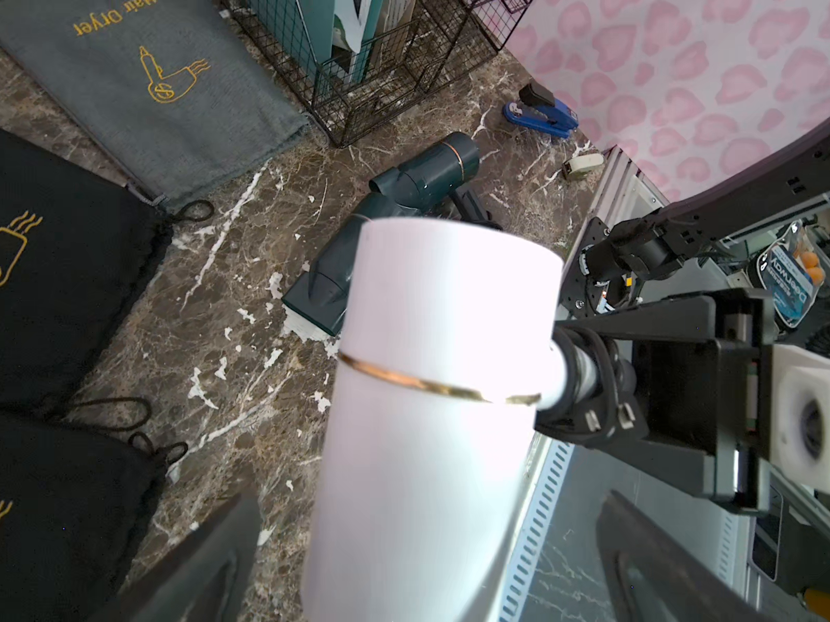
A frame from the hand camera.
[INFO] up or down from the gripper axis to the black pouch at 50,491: down
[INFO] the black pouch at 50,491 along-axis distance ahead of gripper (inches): 5.0
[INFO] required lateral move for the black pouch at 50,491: left
